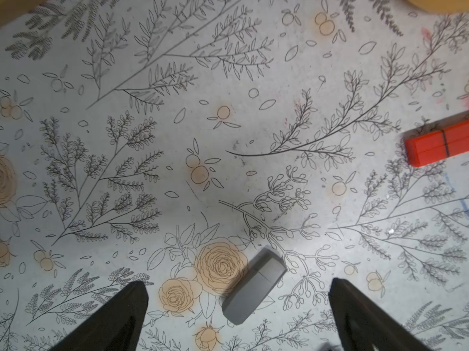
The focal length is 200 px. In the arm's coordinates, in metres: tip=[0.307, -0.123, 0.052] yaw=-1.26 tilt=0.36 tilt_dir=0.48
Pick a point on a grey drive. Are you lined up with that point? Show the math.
Grey drive: pixel (254, 286)
Spot straight below the gripper: (238, 244)
Offset right in the picture ≈ 0.010 m
Offset up in the picture ≈ -0.024 m
Picture right, in the arm's axes = (cos(yaw), sin(yaw)) = (cos(-1.26), sin(-1.26)) = (0.306, -0.952)
Picture up, in the arm's axes = (-sin(yaw), cos(yaw)) = (0.952, 0.306)
Move = offset right * picture right + offset up * picture up = 0.010 * (0.306, -0.952) + (-0.024) * (0.952, 0.306) = (-0.020, -0.017) m
New position = tip + move = (0.307, -0.123) + (-0.020, -0.017) = (0.287, -0.140) m
Length of the move = sqrt((-0.020)^2 + (-0.017)^2) = 0.026 m
Lined up (within 0.02 m)? 0.026 >= 0.02, so no
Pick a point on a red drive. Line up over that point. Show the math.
Red drive: pixel (461, 136)
Spot straight below the gripper: (238, 244)
Offset right in the picture ≈ 0.130 m
Offset up in the picture ≈ 0.070 m
Picture right, in the arm's axes = (cos(yaw), sin(yaw)) = (cos(-1.26), sin(-1.26)) = (0.306, -0.952)
Picture up, in the arm's axes = (-sin(yaw), cos(yaw)) = (0.952, 0.306)
Move = offset right * picture right + offset up * picture up = 0.130 * (0.306, -0.952) + 0.070 * (0.952, 0.306) = (0.106, -0.102) m
New position = tip + move = (0.307, -0.123) + (0.106, -0.102) = (0.413, -0.225) m
Length of the move = sqrt(0.106^2 + (-0.102)^2) = 0.147 m
Lined up already (within 0.02 m)? 0.147 >= 0.02, so no
